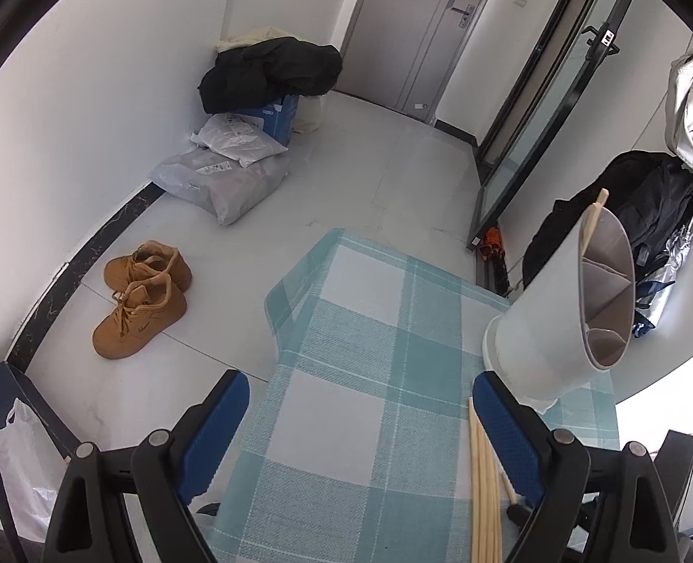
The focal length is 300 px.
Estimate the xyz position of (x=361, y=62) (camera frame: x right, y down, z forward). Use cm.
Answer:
(9.5, -172.2, 188.1)

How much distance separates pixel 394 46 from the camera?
67.61 inches

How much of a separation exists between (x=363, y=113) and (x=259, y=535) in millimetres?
2195

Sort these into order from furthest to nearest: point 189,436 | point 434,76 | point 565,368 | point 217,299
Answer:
point 434,76
point 217,299
point 565,368
point 189,436

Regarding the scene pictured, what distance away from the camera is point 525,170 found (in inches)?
31.46

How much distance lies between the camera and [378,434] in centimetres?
20.1

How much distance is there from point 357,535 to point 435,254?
0.990 m

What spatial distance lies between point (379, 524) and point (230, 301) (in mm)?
656

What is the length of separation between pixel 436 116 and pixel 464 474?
8.087 ft

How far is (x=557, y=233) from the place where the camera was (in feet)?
1.799

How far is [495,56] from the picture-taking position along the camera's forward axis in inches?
59.66

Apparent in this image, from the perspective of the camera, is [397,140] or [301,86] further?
[397,140]

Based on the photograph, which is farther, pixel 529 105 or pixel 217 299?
pixel 529 105

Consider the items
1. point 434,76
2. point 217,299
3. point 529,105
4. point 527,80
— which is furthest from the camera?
point 434,76

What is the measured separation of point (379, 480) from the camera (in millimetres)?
178

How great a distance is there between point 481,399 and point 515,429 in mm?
28

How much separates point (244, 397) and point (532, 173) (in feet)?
4.180

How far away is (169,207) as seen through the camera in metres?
0.858

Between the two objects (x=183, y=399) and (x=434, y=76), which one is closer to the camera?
(x=183, y=399)

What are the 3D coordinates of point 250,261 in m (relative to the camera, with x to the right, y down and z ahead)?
(-0.271, -0.059, 0.814)

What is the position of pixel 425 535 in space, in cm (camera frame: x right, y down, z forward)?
(5.5, 18.4, 15.3)

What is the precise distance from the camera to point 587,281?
0.186m

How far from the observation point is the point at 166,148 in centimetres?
80.8
